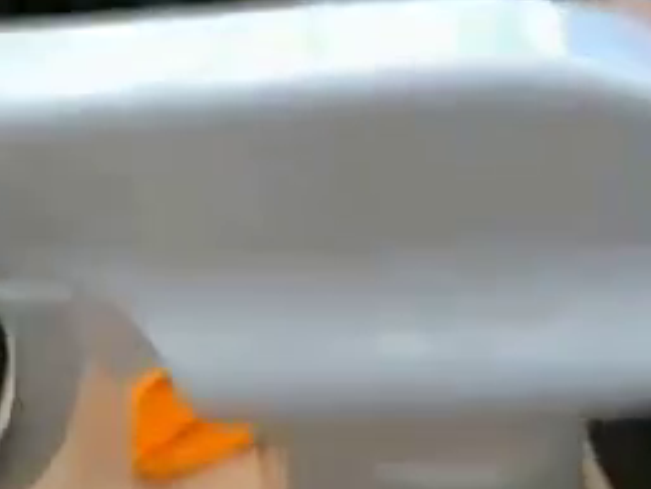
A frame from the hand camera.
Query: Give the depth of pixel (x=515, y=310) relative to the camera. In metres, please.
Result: 0.072
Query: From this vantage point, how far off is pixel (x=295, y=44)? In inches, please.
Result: 2.5
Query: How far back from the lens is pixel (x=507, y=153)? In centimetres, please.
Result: 6.6
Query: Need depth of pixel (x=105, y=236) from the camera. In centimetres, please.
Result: 7.0
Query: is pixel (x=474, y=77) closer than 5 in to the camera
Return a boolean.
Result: true
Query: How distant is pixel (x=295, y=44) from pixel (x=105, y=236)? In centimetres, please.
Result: 2.4
